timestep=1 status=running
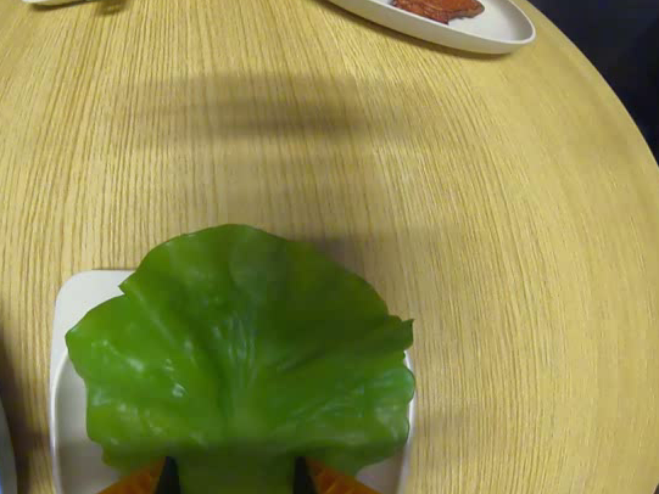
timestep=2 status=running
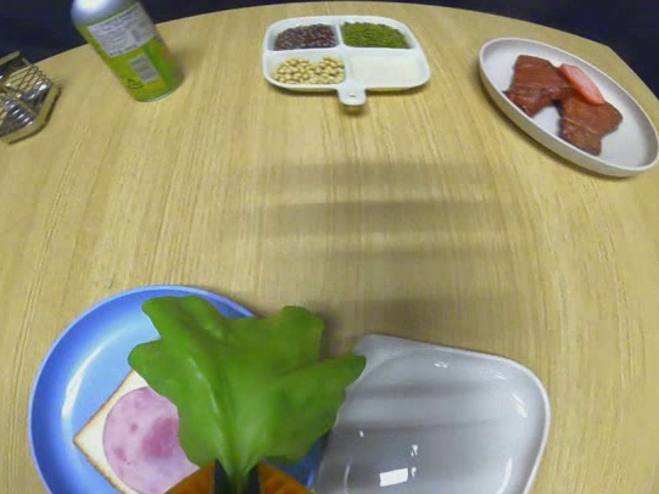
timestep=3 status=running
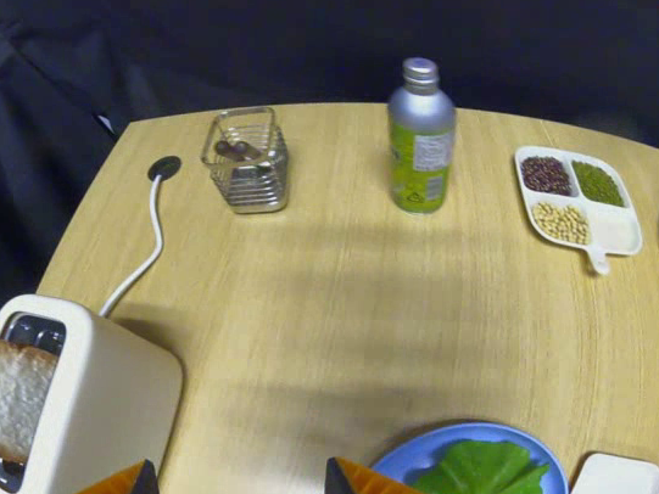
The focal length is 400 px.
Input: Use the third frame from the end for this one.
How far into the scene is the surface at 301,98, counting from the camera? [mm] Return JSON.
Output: {"value_mm": 198}
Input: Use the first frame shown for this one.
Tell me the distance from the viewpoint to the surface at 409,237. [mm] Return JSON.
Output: {"value_mm": 185}
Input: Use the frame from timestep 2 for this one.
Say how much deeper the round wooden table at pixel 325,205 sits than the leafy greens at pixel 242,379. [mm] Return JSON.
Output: {"value_mm": 160}
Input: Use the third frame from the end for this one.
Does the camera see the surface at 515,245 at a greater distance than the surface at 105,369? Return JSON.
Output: {"value": true}
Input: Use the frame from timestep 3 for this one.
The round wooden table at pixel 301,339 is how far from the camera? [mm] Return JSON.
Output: {"value_mm": 399}
